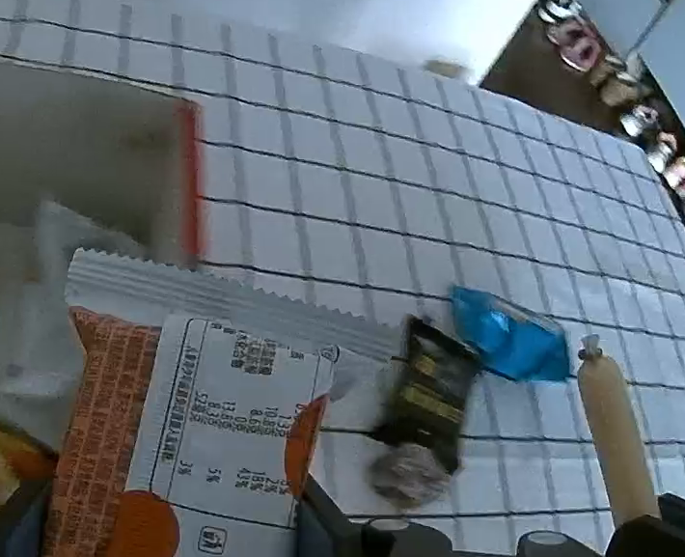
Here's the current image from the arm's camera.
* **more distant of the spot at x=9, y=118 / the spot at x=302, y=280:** the spot at x=302, y=280
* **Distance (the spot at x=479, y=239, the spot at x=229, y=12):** 0.886 metres
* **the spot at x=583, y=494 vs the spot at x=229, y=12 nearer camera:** the spot at x=583, y=494
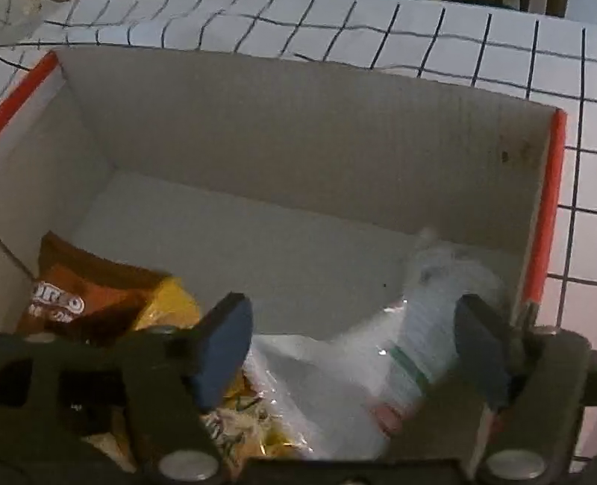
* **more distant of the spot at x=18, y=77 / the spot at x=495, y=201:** the spot at x=18, y=77
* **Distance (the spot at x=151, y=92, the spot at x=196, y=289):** 0.109 metres
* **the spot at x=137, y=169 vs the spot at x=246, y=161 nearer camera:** the spot at x=246, y=161
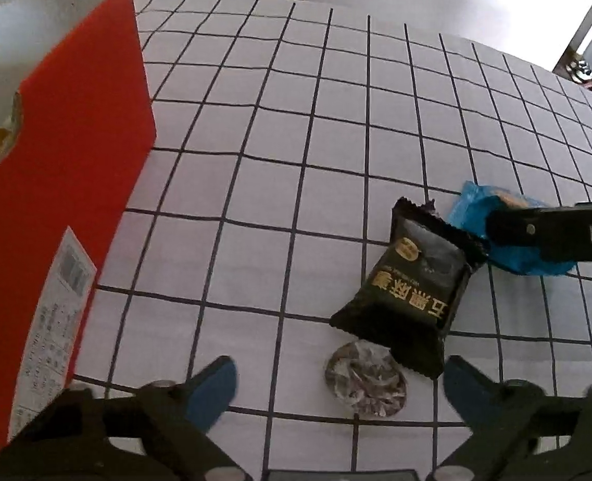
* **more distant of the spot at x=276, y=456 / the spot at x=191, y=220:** the spot at x=191, y=220
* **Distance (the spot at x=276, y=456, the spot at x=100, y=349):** 0.094 metres
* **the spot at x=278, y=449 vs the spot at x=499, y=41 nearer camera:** the spot at x=278, y=449
